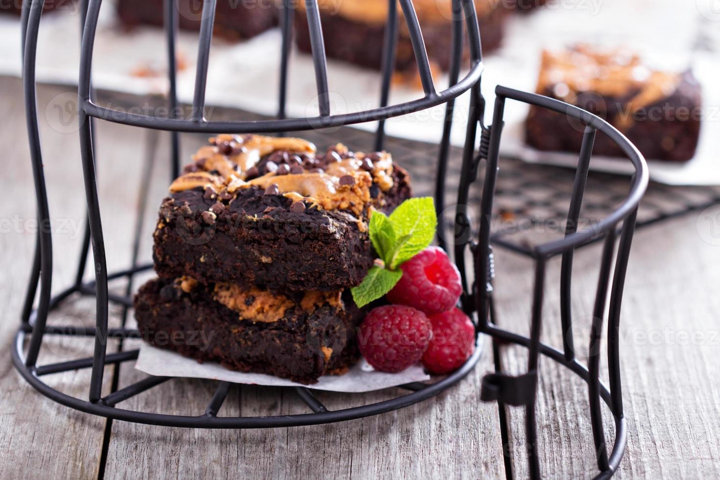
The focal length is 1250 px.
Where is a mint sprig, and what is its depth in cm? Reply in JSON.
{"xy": [396, 245], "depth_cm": 33.2}
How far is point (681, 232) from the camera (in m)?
0.443
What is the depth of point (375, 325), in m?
0.332
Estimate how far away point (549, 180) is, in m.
0.485
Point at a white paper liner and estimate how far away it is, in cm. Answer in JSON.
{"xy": [327, 382], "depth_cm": 33.4}
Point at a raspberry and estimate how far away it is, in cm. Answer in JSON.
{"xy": [394, 337], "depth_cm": 32.8}
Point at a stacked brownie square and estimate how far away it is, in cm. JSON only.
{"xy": [266, 254], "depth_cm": 31.9}
